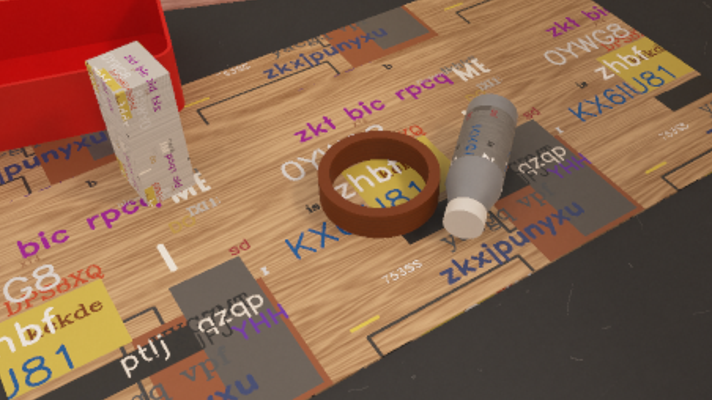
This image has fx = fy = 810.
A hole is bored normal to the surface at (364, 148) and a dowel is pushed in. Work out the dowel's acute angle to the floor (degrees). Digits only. 1
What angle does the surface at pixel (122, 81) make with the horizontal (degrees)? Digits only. 1
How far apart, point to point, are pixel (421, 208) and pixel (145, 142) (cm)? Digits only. 20
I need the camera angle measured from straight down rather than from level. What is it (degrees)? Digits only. 43
